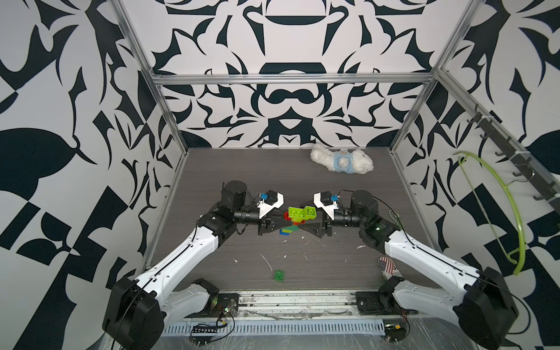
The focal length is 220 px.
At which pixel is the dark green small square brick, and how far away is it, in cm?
(279, 275), 80.2 cm
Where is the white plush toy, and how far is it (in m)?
(343, 161), 1.012 m
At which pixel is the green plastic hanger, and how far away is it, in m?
(461, 159), 0.800 m
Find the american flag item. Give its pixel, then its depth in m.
(387, 266), 0.810 m
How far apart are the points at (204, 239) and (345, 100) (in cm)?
87.9
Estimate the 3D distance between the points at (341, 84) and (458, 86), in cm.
43.2
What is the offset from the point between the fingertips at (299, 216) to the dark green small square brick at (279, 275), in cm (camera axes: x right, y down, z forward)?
-6.3, 23.4, 10.9
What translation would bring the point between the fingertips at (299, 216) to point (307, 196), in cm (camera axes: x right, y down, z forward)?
1.8, -7.2, -7.0
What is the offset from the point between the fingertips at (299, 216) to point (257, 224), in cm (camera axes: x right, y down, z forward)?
-12.6, 1.2, -4.4
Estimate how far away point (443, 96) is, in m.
0.884
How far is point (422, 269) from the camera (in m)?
0.503
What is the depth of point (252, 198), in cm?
61.4
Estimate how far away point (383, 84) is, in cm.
99.4
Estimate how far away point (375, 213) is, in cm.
60.7
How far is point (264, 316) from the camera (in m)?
0.738
